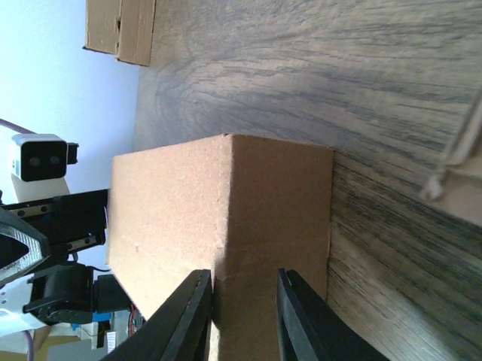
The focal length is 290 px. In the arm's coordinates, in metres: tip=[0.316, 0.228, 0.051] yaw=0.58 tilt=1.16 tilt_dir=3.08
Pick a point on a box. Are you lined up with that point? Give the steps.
Box: at (235, 206)
Going straight down, the gripper lands at: (244, 286)
Offset right in the picture: about 0.005 m (as if seen from straight overhead; perspective puts the point's pixel left of the landing spot)
Offset up in the picture: about 0.026 m
Picture right, in the arm's axes = (cos(yaw), sin(yaw)) = (cos(0.58), sin(0.58)) = (0.836, 0.548)
Picture up, in the arm's axes = (-sin(yaw), cos(yaw)) = (-0.548, 0.836)
Move = offset right * picture right + offset up * picture up = 0.005 * (0.836, 0.548) + 0.026 * (-0.548, 0.836) = (-0.010, 0.024) m
Goal = tip + move = (0.316, 0.228) + (-0.010, 0.024) = (0.306, 0.252) m
Length of the move = sqrt((-0.010)^2 + 0.024^2) = 0.026 m
Lined up (within 0.02 m)? 0.026 >= 0.02, so no
